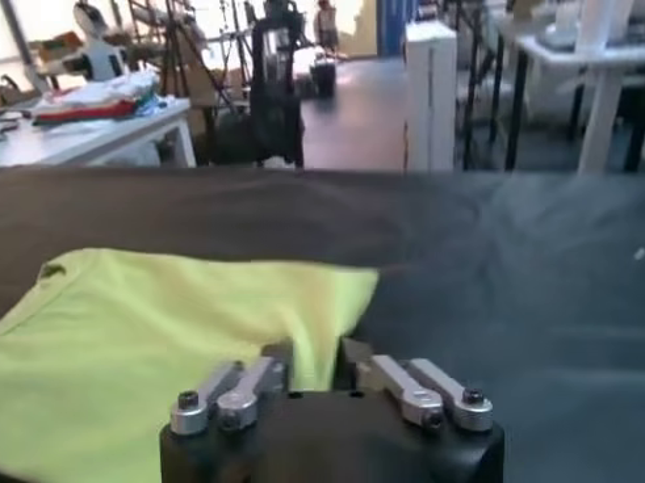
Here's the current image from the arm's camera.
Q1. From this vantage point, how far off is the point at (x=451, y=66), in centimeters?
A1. approx. 105.9 cm

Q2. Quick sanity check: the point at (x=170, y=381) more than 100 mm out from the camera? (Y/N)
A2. Y

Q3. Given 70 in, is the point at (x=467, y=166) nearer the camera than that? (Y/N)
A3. N

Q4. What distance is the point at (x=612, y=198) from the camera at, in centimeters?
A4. approx. 45.0 cm

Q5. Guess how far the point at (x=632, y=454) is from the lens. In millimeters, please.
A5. approx. 217 mm

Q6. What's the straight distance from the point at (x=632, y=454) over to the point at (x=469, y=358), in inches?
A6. approx. 3.5 in

